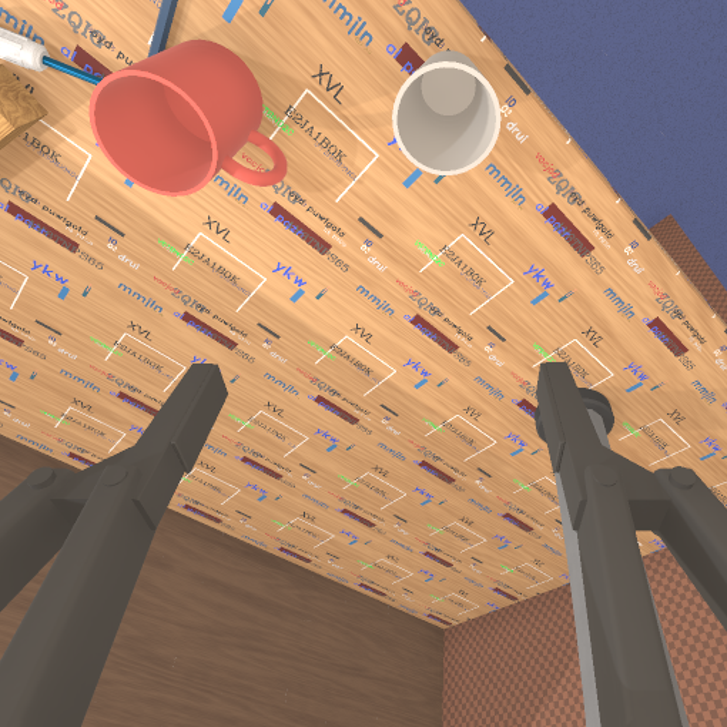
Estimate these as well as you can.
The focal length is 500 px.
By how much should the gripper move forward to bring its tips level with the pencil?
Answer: ~0.312 meters
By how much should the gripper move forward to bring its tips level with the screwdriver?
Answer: ~0.307 meters
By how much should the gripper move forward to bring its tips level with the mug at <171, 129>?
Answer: ~0.304 meters
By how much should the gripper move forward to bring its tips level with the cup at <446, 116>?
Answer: ~0.313 meters
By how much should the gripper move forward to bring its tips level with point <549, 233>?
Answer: ~0.320 meters
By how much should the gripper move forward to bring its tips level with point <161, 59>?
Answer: ~0.254 meters
